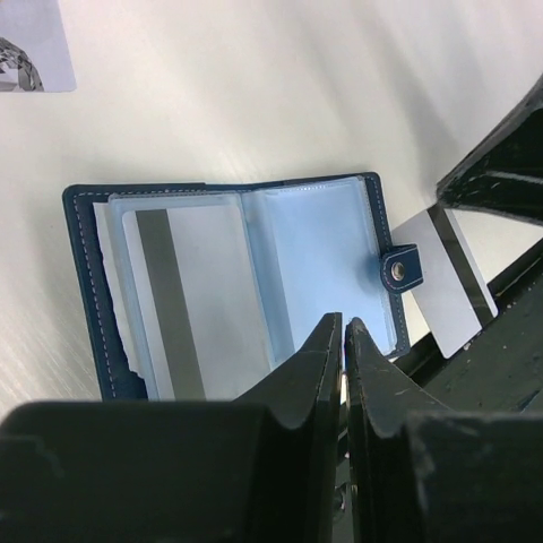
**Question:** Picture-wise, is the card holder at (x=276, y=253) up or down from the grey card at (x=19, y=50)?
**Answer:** down

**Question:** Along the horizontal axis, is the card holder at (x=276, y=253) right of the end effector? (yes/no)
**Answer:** no

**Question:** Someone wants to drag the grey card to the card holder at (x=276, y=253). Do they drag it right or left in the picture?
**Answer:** right

